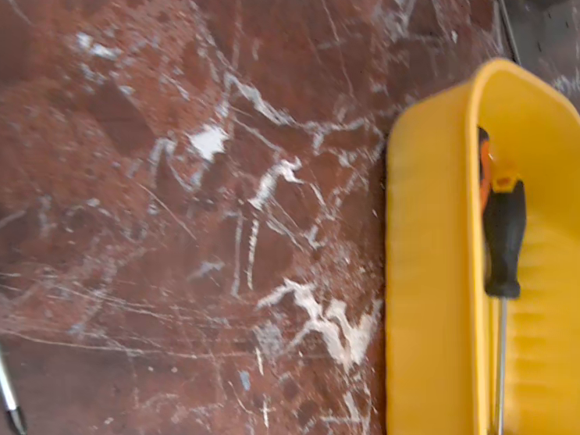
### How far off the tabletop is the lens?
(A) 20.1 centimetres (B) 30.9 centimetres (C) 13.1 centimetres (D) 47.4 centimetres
(A)

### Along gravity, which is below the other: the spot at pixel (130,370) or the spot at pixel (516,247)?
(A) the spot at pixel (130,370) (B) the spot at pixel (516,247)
(A)

